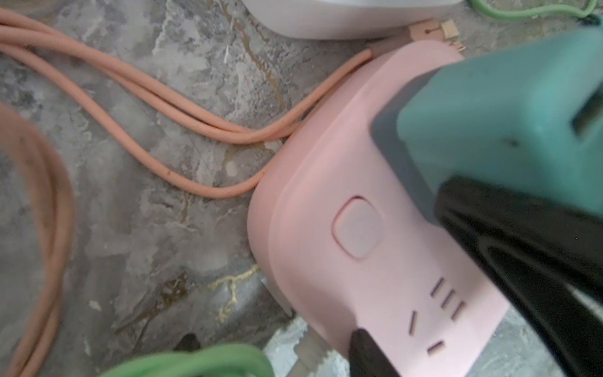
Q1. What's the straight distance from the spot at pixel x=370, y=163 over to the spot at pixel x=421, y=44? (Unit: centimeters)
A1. Approximately 3.9 cm

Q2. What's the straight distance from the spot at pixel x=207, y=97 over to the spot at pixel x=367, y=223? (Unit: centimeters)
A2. Approximately 6.7 cm

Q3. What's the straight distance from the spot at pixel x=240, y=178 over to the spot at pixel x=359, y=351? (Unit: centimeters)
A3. Approximately 6.3 cm

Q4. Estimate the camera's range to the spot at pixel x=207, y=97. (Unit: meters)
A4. Approximately 0.106 m

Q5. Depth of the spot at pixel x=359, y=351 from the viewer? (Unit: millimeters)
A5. Approximately 88 mm

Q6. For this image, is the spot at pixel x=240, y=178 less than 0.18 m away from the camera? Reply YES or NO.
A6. YES

